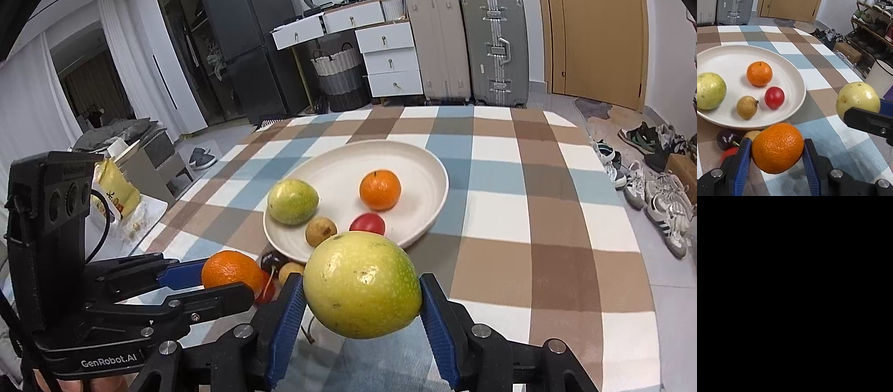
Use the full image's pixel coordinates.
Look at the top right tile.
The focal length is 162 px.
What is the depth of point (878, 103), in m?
0.137
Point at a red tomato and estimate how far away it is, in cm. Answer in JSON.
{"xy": [774, 98], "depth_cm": 23.2}
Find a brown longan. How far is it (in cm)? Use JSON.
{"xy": [747, 107], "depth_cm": 21.0}
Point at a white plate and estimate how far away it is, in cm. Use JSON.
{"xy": [794, 78], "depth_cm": 29.0}
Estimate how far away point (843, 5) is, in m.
2.154
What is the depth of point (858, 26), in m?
1.675
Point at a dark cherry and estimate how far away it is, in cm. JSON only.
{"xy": [726, 139], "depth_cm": 17.7}
